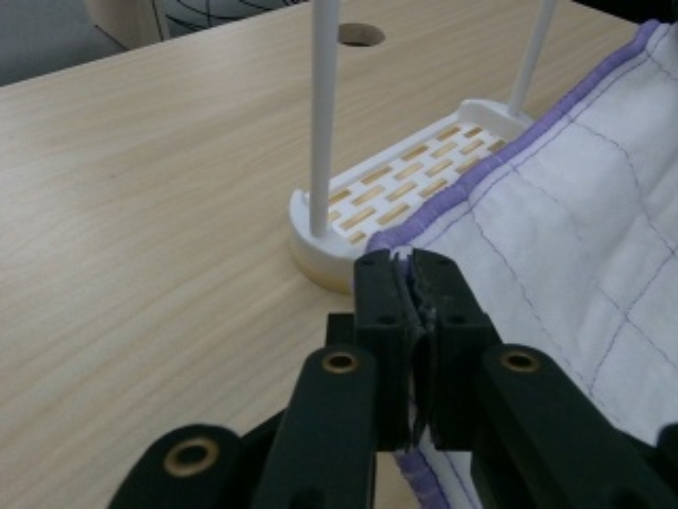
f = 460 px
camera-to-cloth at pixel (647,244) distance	201 millimeters
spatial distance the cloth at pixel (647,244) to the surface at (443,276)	163 millimeters
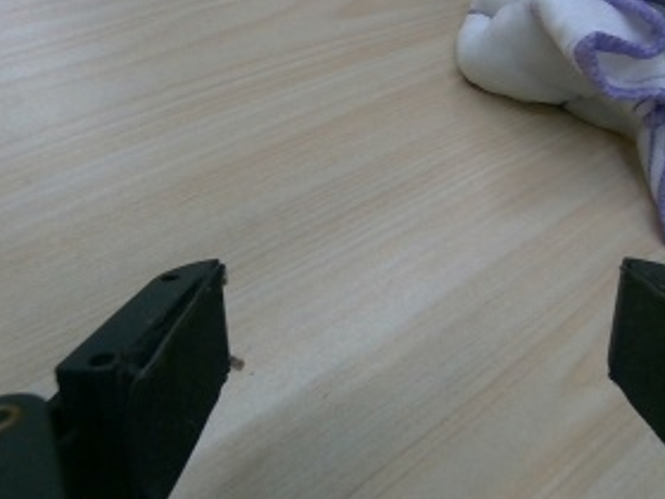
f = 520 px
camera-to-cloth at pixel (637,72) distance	160 millimeters
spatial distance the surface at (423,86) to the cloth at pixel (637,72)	81 millimeters
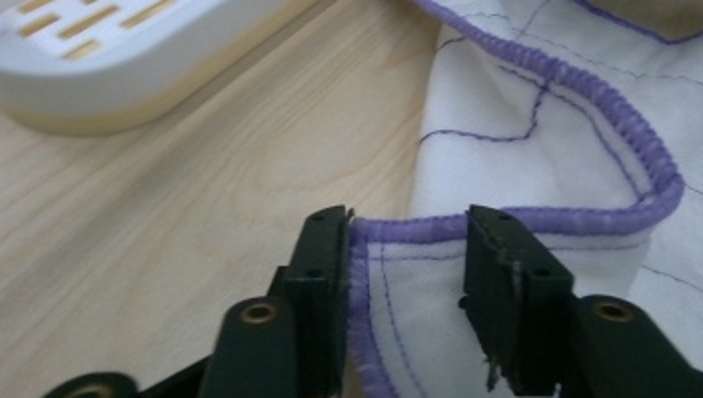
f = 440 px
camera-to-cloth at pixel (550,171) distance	130 millimeters
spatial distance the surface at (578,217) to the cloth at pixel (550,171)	33 millimeters
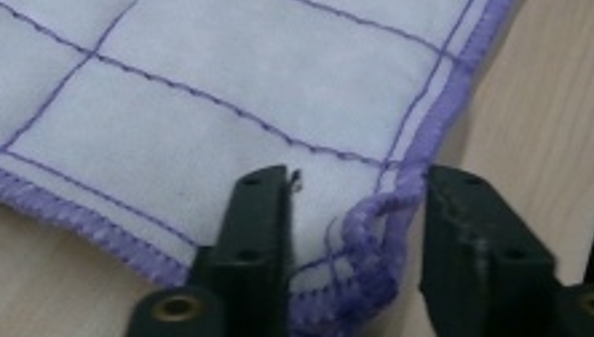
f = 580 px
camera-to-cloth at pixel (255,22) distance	161 millimeters
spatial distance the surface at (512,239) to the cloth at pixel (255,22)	106 millimeters
